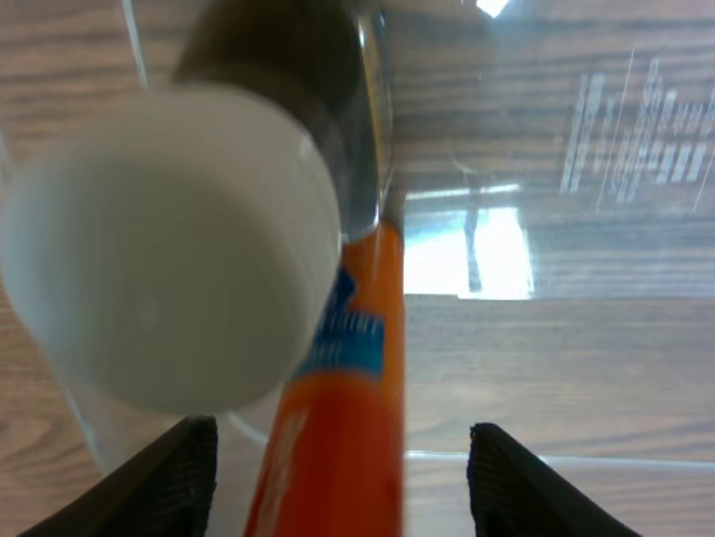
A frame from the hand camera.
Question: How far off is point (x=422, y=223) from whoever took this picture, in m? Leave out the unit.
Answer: 0.160

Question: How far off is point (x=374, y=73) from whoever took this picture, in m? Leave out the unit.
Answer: 0.138

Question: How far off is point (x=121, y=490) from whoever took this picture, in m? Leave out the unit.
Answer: 0.062

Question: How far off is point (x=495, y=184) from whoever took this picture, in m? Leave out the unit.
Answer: 0.153

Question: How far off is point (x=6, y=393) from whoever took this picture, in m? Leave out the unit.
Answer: 0.213

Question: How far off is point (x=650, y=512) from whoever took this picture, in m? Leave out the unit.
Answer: 0.227

